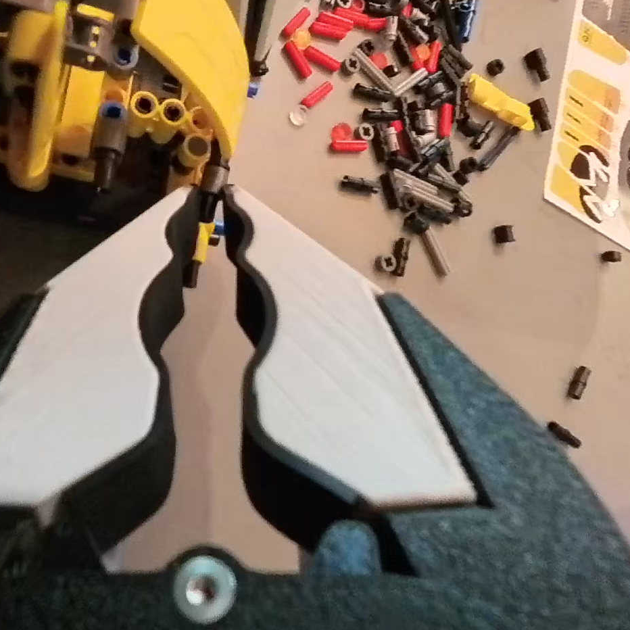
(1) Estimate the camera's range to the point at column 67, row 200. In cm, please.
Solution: Somewhere near 15.0 cm.
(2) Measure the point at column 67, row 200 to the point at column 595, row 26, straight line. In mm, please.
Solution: The distance is about 312 mm.
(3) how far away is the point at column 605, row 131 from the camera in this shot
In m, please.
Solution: It's roughly 0.318 m from the lens.
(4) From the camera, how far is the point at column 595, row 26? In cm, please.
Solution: The camera is 32.0 cm from the point at column 595, row 26.
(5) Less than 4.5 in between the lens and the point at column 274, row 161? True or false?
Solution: False
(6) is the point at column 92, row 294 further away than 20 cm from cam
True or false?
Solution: False
